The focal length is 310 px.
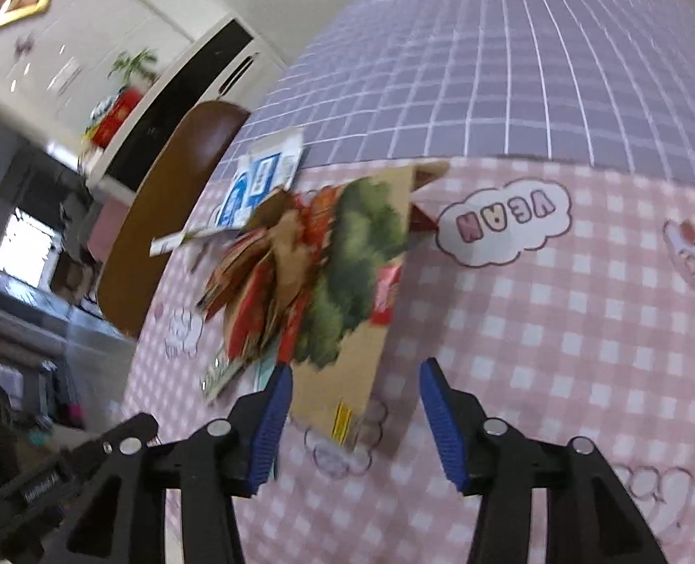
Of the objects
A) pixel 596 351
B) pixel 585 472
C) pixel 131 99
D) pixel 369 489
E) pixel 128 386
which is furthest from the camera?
pixel 131 99

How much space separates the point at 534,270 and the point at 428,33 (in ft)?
1.240

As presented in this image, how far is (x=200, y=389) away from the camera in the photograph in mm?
272

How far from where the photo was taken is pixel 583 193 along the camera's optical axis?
0.156 m

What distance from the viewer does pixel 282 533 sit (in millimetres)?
173

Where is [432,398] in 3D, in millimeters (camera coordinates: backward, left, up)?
(-96, -28, -39)

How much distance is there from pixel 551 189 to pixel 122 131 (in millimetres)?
1171

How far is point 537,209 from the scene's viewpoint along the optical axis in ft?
0.563

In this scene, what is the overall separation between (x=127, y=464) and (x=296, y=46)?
61.41 inches

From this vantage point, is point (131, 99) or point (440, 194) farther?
point (131, 99)

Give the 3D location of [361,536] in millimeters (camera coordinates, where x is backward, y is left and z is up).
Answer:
(-148, -8, -161)

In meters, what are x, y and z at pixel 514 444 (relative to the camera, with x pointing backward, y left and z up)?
(-0.062, -0.041, -0.040)

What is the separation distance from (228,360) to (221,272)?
96 mm

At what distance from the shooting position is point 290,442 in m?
0.202

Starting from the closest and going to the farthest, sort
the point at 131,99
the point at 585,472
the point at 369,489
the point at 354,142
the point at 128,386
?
the point at 585,472, the point at 369,489, the point at 354,142, the point at 128,386, the point at 131,99

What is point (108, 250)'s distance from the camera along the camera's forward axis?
6.852 feet

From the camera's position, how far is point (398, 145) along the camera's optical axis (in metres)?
0.258

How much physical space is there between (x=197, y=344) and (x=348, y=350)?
21.4cm

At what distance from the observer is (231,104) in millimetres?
495

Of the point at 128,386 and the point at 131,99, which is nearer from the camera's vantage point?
the point at 128,386

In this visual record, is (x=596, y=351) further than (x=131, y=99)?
No

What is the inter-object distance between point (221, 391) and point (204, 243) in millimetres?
193

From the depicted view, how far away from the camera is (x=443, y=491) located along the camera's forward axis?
0.139 meters
